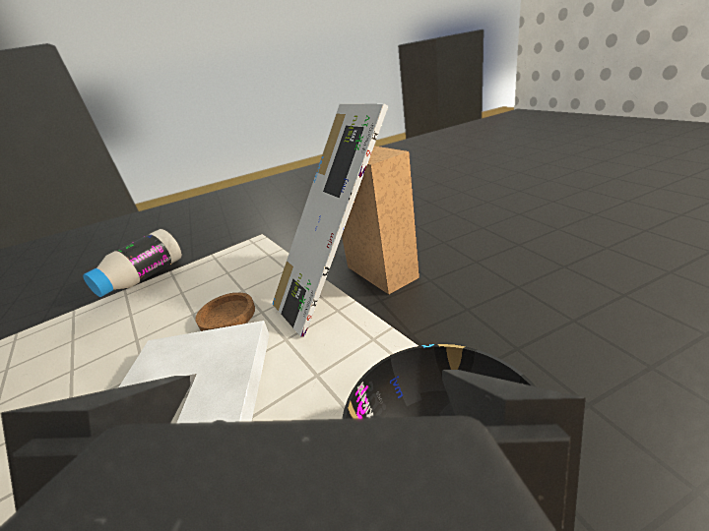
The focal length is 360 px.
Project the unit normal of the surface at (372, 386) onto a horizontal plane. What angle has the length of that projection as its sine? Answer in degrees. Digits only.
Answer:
76
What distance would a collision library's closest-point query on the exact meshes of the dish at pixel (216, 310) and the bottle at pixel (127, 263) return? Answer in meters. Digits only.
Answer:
0.13
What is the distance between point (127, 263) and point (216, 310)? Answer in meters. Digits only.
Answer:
0.14
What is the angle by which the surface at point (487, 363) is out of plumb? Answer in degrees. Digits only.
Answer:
6
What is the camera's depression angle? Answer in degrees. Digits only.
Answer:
30
